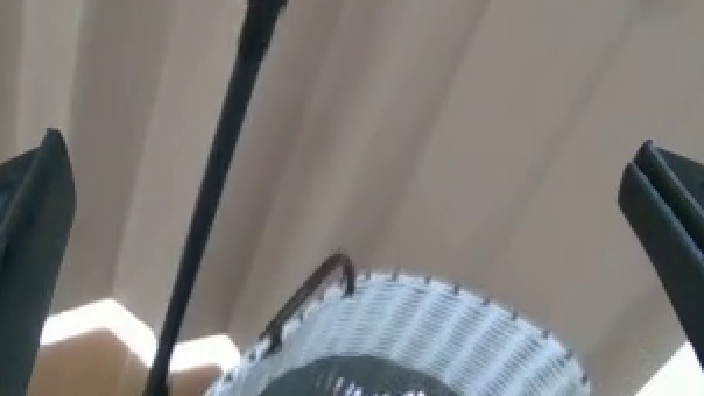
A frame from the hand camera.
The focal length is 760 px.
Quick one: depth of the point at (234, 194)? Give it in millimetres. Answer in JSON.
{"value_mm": 1058}
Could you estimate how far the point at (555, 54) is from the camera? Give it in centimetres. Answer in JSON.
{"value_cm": 95.0}
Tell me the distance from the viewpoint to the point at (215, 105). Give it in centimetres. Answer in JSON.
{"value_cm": 95.8}
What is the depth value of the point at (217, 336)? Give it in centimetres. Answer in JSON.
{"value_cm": 123.7}
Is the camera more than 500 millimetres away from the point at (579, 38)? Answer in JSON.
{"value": true}
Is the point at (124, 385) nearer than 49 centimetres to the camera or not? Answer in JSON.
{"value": false}
